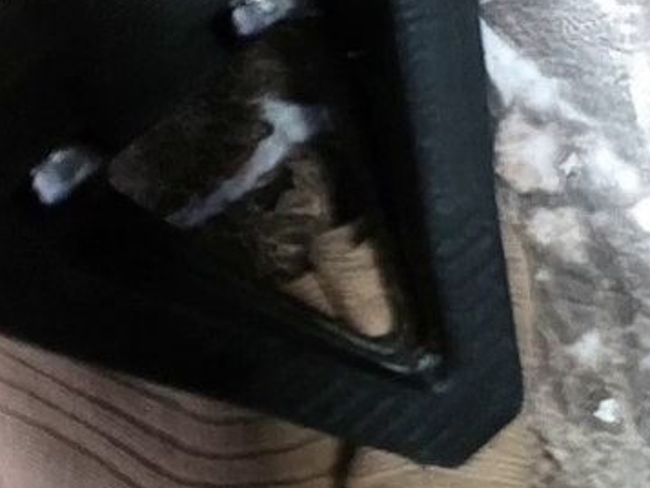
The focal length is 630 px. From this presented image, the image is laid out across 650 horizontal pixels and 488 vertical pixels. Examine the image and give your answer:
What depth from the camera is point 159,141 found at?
0.385ft

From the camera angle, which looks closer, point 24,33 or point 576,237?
point 24,33

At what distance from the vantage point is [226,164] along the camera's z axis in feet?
0.372

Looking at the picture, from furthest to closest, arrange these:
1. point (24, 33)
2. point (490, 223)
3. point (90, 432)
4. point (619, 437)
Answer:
1. point (90, 432)
2. point (619, 437)
3. point (490, 223)
4. point (24, 33)

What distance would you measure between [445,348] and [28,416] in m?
0.090

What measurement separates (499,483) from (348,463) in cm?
2.6

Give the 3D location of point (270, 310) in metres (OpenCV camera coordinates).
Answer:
(-0.006, 0.007, 0.066)

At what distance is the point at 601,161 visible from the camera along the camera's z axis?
9.6 cm

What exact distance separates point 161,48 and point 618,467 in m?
0.093

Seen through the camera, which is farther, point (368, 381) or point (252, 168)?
point (252, 168)

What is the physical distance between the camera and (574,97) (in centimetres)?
9.8

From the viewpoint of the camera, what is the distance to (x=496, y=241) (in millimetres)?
68

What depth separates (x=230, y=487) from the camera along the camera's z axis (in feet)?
0.344

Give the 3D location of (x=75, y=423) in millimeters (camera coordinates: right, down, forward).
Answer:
(-50, 35, 114)

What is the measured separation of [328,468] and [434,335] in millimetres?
36

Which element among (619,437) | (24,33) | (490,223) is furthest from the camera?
(619,437)

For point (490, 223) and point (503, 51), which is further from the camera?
point (503, 51)

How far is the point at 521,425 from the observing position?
0.084m

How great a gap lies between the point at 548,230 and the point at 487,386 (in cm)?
3.4

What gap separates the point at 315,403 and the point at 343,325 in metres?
0.011

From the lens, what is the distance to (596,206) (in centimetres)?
9.6

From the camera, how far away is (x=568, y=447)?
0.094 meters

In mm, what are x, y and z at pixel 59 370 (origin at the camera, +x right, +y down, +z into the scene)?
(-53, 25, 116)
